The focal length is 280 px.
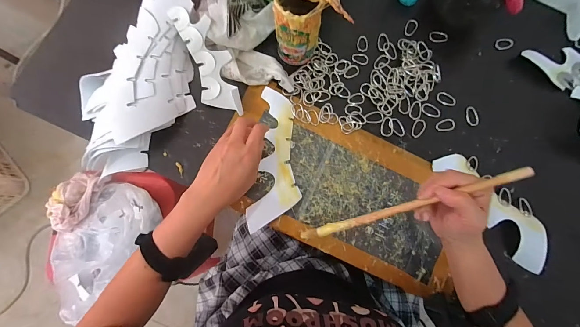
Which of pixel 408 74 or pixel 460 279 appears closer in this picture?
pixel 460 279

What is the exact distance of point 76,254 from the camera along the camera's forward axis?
1.924 feet

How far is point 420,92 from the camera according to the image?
490 millimetres

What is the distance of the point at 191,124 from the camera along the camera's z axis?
0.458 m

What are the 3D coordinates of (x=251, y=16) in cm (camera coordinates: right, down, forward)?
(-6.3, -23.9, 45.5)

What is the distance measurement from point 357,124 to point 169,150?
1.032ft

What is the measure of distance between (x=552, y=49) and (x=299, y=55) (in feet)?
1.639

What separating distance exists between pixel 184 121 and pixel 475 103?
1.658ft

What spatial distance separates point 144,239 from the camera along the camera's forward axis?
366mm

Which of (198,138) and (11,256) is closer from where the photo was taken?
(198,138)

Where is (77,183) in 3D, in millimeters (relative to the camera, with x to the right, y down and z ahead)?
(-500, 47, 657)

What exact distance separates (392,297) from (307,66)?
48.2 cm

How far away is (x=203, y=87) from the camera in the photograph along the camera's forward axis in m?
0.454

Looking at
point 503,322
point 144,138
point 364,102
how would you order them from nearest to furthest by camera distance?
point 503,322 < point 144,138 < point 364,102

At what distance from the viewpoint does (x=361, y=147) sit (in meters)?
0.469

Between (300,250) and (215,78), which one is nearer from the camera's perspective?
(215,78)

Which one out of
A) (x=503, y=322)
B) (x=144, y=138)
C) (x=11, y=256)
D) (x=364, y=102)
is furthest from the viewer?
(x=11, y=256)

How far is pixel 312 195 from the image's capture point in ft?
1.477

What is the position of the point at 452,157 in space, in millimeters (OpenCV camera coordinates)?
(274, -11, 471)

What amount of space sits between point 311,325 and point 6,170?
137.9cm

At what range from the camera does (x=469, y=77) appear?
20.07 inches

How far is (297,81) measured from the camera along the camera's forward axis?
47.5 centimetres

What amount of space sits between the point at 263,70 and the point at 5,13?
1.501 meters
